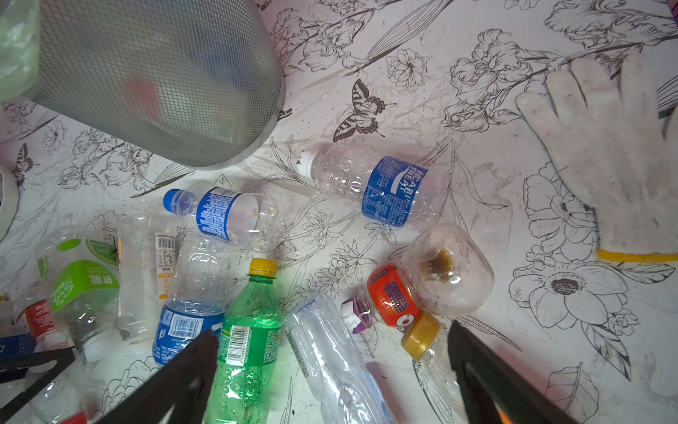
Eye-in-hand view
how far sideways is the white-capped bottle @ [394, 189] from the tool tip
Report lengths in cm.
5.7 centimetres right
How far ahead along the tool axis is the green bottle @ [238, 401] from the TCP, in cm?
approx. 5.8 centimetres
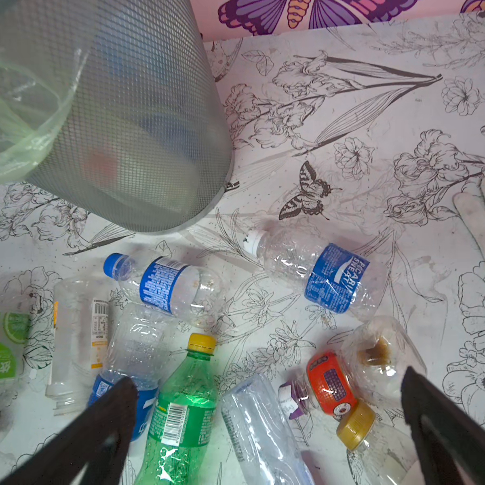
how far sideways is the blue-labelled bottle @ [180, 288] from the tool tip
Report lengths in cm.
9.9 centimetres left
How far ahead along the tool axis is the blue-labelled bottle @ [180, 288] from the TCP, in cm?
approx. 18.1 centimetres
